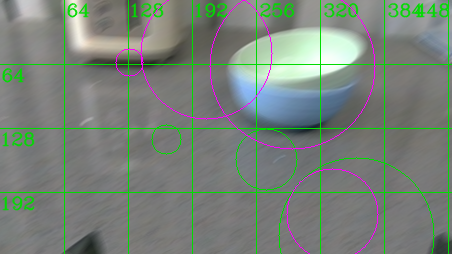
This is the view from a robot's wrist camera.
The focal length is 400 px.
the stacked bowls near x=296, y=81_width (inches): 5
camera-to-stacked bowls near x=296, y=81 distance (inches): 15
